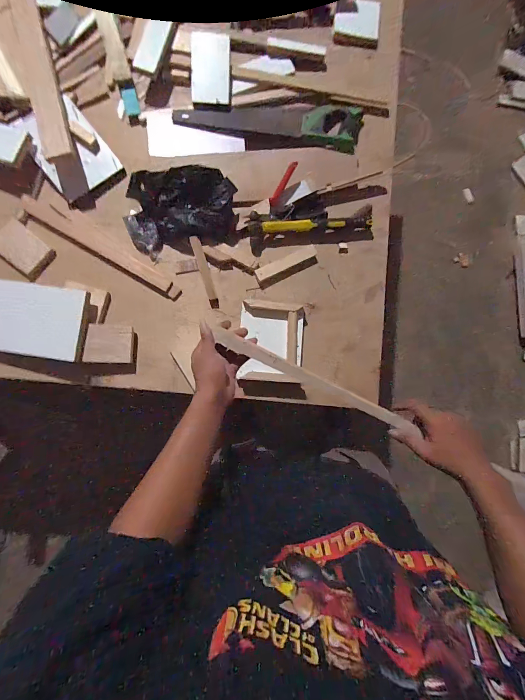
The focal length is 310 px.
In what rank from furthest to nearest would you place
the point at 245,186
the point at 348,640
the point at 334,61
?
the point at 334,61 → the point at 245,186 → the point at 348,640

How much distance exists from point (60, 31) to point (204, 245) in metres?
0.567

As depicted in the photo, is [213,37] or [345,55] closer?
[213,37]

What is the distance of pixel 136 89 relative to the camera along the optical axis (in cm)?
70.8

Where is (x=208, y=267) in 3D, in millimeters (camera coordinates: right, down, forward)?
(-122, -185, 703)

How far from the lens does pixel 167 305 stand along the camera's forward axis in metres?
0.698

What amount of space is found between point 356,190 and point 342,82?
27.2 centimetres

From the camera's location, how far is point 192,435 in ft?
1.470

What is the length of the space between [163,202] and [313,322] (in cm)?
42.4

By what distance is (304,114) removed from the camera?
72.2 centimetres

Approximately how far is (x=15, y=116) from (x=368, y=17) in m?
0.822

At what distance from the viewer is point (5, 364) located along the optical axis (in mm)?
658

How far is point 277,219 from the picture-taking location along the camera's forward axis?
0.703 m

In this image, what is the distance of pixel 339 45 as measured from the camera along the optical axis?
75.1 cm

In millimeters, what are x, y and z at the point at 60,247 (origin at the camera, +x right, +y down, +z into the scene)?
(-444, -224, 687)

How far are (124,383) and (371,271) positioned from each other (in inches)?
23.67

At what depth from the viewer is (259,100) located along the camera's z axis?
717 millimetres

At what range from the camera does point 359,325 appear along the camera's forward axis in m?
0.734

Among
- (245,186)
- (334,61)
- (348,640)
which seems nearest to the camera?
(348,640)

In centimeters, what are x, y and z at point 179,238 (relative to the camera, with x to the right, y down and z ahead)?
(-18.2, -24.7, 68.9)

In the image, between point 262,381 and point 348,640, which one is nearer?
point 348,640

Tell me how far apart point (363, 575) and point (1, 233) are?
888 millimetres
